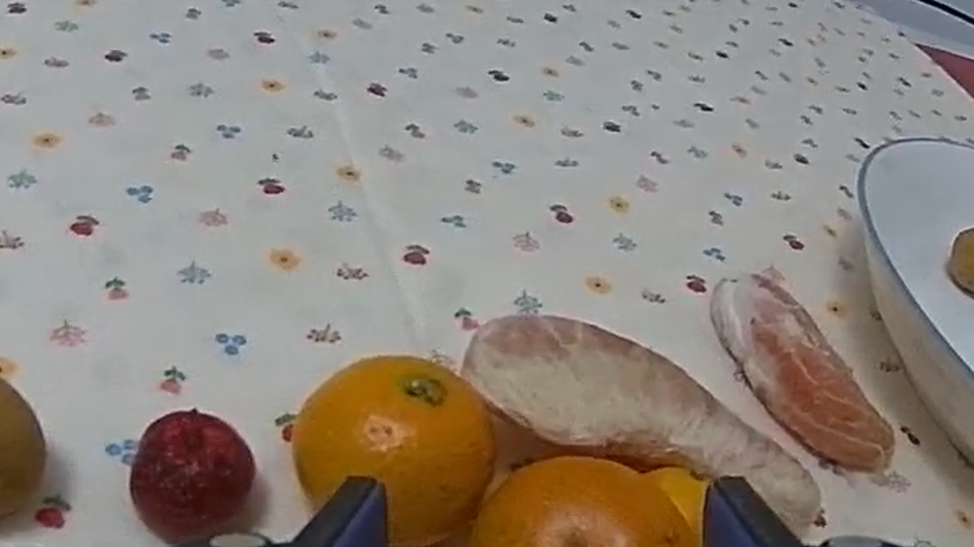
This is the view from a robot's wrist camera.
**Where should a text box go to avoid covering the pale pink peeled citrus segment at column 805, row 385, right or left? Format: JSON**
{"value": "left"}

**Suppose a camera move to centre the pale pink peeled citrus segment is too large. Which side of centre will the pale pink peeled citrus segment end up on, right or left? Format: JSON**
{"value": "left"}

